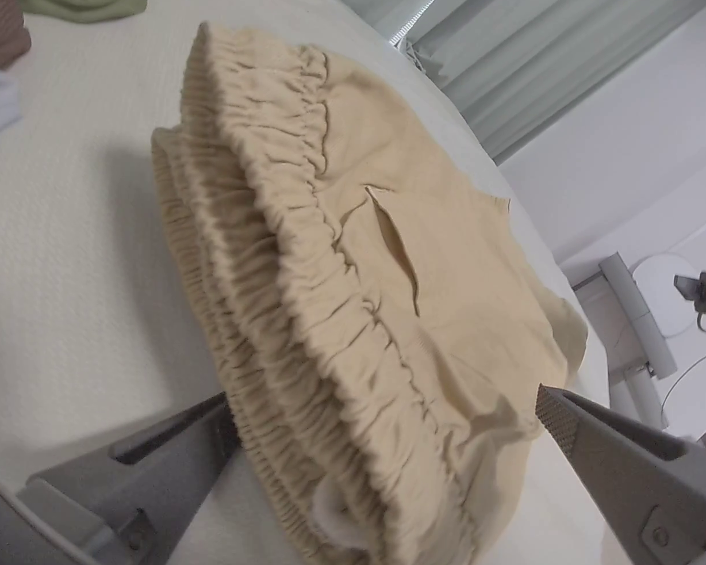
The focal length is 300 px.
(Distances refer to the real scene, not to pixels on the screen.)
1. dist the spot at pixel (310, 29) to the spot at pixel (574, 163)? No need to be exact.
2.1 m
2. How far away from the viewer does the spot at pixel (310, 29) sit? No need to be exact.
0.3 m
3. I want the one farther from the camera, the spot at pixel (551, 65) or the spot at pixel (167, 7).
The spot at pixel (551, 65)
4. What's the z-distance of the spot at pixel (145, 128) from the camera? No need to be exact.
0.1 m
5. Farther one, the spot at pixel (594, 307) or the spot at pixel (574, 163)?
The spot at pixel (594, 307)
6. Between the spot at pixel (551, 65) and the spot at pixel (145, 128), what's the distance? No need to be exact.
2.0 m
7. How far from the spot at pixel (167, 7) is the spot at pixel (583, 271)? No need to be exact.
2.8 m
8. What's the distance to the spot at pixel (583, 271) from the camera position? No need to be exact.
2.0 m
